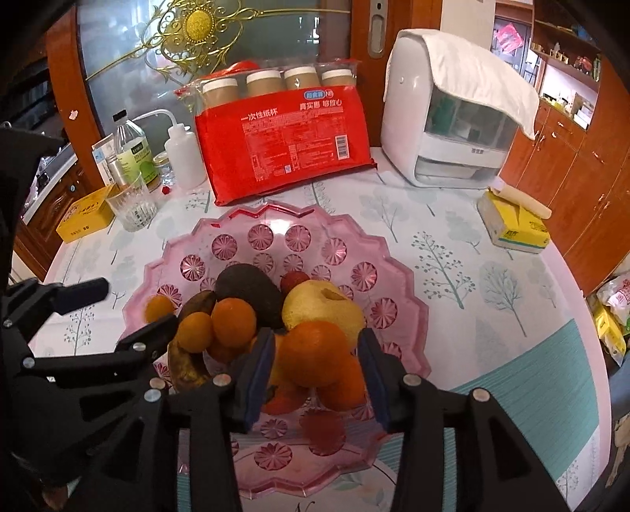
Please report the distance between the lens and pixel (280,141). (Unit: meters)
0.318 m.
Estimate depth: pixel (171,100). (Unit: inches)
14.2 in.
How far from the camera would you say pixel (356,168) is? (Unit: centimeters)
42.9 cm.
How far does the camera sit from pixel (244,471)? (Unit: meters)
0.116 m.
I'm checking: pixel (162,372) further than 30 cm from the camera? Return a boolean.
False
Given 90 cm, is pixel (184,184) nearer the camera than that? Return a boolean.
True
